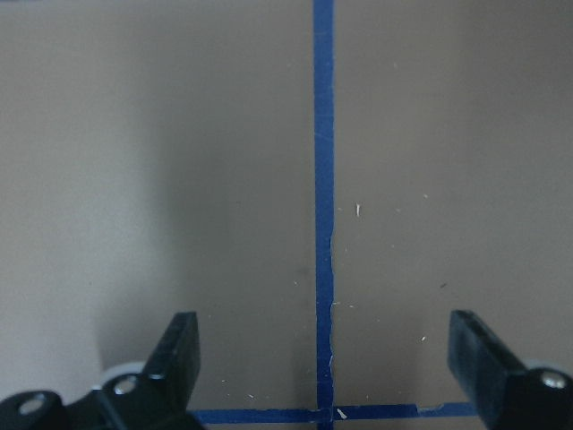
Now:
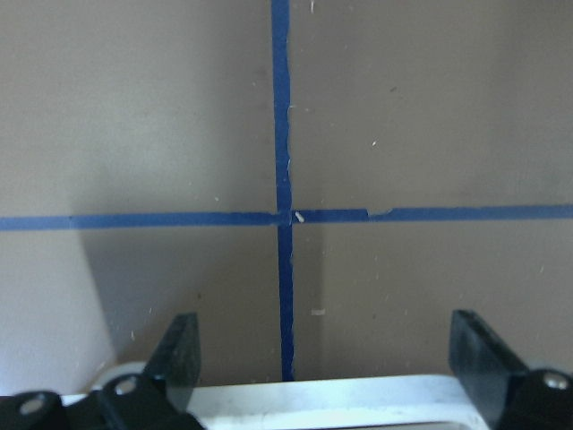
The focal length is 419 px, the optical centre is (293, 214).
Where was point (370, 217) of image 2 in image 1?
[419, 412]
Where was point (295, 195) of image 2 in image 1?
[337, 391]
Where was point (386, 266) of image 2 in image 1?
out of view
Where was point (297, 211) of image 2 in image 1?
[339, 408]
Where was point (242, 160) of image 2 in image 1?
[280, 357]
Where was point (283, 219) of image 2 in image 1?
[324, 415]
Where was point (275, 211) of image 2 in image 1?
[315, 408]
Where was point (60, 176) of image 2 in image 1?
[82, 375]
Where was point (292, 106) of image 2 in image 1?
[335, 303]
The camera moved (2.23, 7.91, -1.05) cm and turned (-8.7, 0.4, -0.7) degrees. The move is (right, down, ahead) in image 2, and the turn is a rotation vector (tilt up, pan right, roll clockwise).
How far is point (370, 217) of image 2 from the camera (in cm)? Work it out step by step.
In image 1: (419, 412)
Lens distortion: small
With the camera's turn undone = (419, 412) rotated by (8.7, -0.4, 0.7) degrees = (407, 340)
Parallax in y = 340 − 217 = 123 px
Pixels from centre = 340 − 214 = 126 px
Depth = (focal length × move down − pixels from centre × move ahead) / parallax = (419 × 7.91 − 126 × (-1.05)) / 123 = (3314.29 − (-132.3)) / 123 = 3446.59 / 123 = 28.0 cm
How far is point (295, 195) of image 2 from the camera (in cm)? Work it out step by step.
In image 1: (337, 391)
Lens distortion: small
With the camera's turn undone = (337, 391) rotated by (8.7, -0.4, 0.7) degrees = (330, 320)
Parallax in y = 320 − 195 = 125 px
Pixels from centre = 320 − 214 = 106 px
Depth = (focal length × move down − pixels from centre × move ahead) / parallax = (419 × 7.91 − 106 × (-1.05)) / 125 = (3314.29 − (-111.3)) / 125 = 3425.59 / 125 = 27.4 cm
